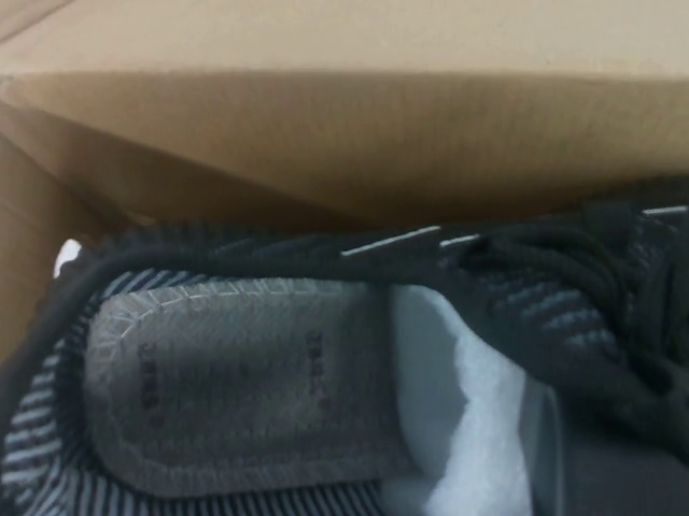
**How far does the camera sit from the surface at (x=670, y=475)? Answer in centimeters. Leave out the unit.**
7.4

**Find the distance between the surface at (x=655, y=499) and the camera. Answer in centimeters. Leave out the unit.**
6.9

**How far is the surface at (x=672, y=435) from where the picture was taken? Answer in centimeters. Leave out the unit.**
8.4

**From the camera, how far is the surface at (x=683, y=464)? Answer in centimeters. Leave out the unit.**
7.7

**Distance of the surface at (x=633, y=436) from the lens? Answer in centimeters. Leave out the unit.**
8.4

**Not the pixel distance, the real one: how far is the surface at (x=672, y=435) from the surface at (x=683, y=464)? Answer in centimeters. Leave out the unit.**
0.8

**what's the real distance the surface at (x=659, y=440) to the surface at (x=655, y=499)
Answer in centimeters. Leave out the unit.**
1.6

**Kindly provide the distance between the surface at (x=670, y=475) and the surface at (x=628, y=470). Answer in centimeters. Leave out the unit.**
0.4

